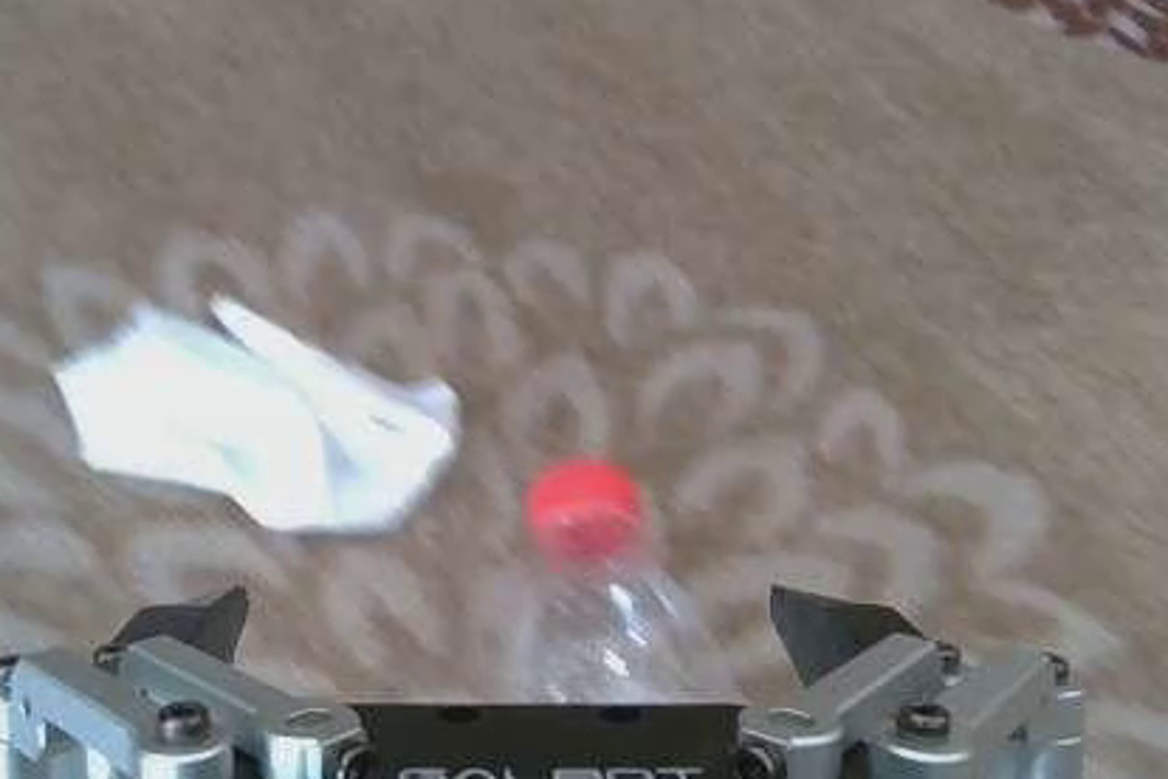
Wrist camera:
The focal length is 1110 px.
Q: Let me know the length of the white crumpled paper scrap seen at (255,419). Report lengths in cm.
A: Roughly 12.5 cm.
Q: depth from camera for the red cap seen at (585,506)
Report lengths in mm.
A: The depth is 308 mm.
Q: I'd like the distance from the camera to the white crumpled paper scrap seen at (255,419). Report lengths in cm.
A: Maybe 33.4 cm.
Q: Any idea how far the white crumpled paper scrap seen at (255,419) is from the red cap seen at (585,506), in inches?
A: About 4.0 in, straight-line.
